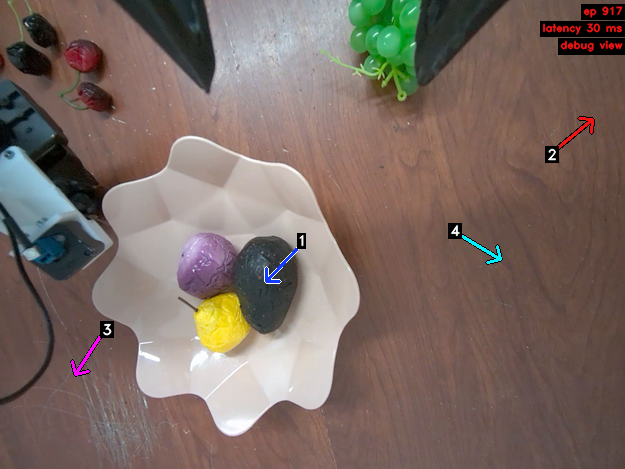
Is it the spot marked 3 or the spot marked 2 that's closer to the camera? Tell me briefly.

The spot marked 2 is closer.

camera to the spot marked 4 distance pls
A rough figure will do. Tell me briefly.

About 10 inches.

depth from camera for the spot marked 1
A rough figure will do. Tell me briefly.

Its depth is about 9 inches.

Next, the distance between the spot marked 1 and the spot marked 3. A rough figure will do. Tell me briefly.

I'd say 14 inches.

